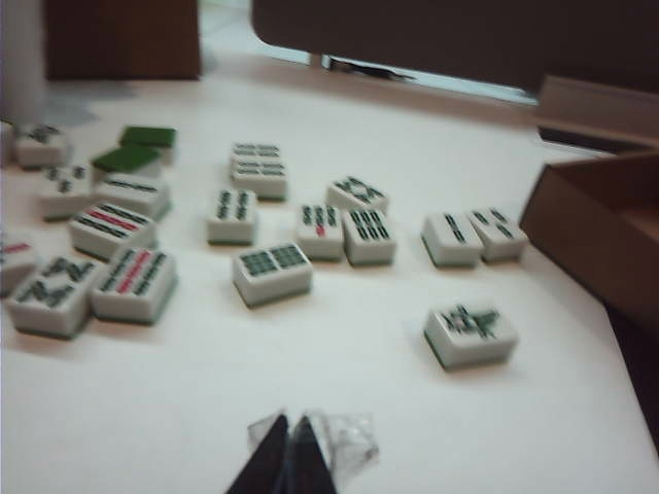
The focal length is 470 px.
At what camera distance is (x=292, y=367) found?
256 millimetres

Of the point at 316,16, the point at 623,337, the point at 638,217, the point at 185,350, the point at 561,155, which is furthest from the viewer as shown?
the point at 316,16

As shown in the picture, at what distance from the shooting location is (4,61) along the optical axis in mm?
392

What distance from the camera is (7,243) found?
0.279 meters

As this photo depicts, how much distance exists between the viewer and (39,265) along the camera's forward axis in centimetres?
27.2

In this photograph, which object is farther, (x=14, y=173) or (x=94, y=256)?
(x=14, y=173)

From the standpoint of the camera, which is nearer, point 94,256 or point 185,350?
point 185,350

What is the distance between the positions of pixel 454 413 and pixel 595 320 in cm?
14.0

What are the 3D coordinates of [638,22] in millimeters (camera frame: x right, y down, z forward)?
(377, -284, 584)

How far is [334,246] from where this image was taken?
0.325 meters

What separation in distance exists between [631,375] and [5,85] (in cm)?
52.5

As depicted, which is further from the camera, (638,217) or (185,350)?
(638,217)

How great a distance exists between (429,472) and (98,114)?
1.526 feet

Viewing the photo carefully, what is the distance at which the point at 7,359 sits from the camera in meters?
0.240

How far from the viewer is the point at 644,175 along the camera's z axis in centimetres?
42.3

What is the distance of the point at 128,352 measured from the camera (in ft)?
0.827

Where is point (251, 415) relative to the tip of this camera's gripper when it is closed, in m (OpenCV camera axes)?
(-0.033, 0.044, 0.136)

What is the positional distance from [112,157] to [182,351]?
198 millimetres

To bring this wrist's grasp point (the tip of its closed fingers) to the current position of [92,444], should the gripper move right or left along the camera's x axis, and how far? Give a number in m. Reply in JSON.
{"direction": "left", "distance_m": 0.101}

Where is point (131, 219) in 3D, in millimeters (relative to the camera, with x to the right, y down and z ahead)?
(-137, -19, 311)

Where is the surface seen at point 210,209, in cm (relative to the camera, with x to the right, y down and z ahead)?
(-9.1, -2.8, 33.2)

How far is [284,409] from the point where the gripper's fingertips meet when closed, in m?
0.148

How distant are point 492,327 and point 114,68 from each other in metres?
0.531

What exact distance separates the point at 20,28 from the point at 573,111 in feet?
2.077

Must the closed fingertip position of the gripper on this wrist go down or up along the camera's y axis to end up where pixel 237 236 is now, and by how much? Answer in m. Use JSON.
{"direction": "up", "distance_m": 0.047}

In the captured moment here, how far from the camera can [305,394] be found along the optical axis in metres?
0.244

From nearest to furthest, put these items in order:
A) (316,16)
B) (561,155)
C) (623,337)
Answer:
(623,337) < (561,155) < (316,16)
